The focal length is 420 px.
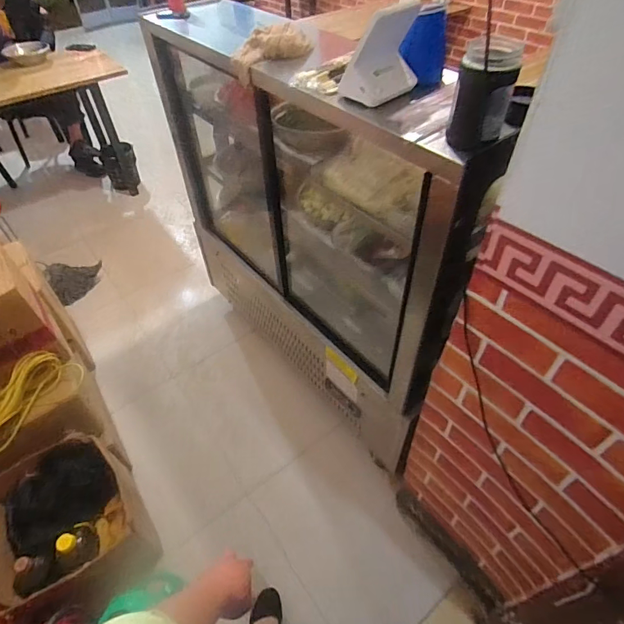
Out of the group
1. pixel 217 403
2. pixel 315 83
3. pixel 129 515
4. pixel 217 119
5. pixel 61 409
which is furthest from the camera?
pixel 217 403

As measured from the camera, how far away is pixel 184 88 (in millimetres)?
1287

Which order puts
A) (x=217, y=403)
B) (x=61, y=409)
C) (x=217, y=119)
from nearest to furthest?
(x=61, y=409) → (x=217, y=119) → (x=217, y=403)

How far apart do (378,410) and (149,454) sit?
0.825 metres

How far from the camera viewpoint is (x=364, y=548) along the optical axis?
128.4 centimetres

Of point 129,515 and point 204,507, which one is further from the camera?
point 204,507

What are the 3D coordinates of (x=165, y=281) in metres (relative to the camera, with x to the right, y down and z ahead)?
(-0.722, -0.150, 2.064)

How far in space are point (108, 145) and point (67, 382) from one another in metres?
1.784

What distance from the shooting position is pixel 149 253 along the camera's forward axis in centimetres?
225.7

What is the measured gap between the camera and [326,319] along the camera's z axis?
155.4 centimetres

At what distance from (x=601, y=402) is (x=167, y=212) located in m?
2.433

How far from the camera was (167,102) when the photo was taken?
1.322 metres

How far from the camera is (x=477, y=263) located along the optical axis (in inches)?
25.78

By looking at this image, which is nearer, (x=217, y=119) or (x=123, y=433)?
(x=217, y=119)

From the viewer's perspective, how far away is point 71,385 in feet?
4.164

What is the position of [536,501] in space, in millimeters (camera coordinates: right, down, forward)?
(428, 360, 819)

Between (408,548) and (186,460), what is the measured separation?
77.4cm

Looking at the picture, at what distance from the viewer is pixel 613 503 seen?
2.152 ft

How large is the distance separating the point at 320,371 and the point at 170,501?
0.669 meters

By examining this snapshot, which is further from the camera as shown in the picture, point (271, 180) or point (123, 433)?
point (123, 433)

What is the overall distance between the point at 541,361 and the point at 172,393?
1.348m

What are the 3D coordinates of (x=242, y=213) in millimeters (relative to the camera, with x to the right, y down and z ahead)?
(-274, -386, 1627)

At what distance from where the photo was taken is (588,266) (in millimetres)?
511
